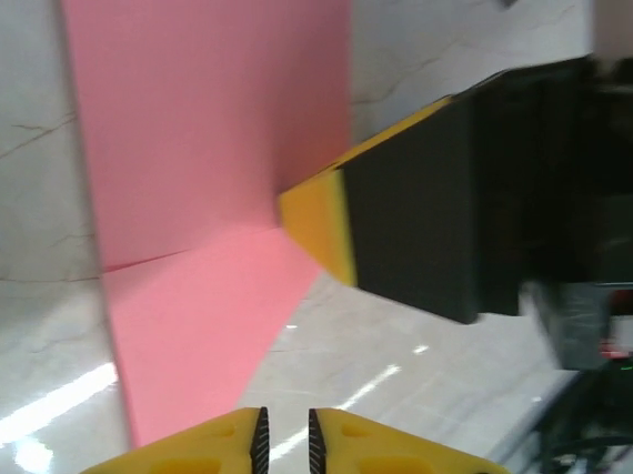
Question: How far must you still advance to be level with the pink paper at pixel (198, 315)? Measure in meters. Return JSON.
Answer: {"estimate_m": 0.056}

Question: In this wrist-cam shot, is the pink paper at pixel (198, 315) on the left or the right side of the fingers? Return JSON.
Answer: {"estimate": "left"}

